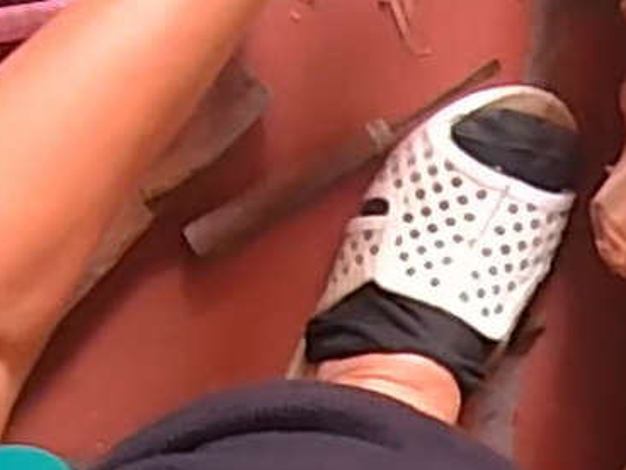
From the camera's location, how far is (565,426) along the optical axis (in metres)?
0.584

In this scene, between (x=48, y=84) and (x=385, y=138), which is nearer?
(x=48, y=84)

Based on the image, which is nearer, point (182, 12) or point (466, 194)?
point (182, 12)

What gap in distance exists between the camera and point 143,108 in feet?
1.127

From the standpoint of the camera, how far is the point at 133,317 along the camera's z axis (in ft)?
1.829

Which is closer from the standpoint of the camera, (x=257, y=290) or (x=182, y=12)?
(x=182, y=12)

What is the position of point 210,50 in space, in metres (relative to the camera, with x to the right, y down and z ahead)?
(-0.033, -0.059, 0.360)

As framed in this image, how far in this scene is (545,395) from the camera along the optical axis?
1.900 ft

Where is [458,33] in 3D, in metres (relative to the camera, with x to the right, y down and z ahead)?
(0.070, -0.098, 0.560)

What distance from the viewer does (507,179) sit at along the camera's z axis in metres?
0.532

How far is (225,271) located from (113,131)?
239mm

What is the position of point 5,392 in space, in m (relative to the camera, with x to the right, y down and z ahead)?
(-0.092, 0.048, 0.335)

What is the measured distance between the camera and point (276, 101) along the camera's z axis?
0.557 m

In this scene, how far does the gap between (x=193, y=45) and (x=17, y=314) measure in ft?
0.328

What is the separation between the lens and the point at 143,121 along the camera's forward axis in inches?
13.56

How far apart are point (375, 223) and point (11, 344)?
23.9 cm

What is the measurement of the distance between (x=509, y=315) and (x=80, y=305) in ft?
0.660

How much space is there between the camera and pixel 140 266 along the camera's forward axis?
0.549m

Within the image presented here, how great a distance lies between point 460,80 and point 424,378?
0.151 metres

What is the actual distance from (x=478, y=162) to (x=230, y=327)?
15.2cm

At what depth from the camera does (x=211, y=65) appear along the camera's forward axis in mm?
362
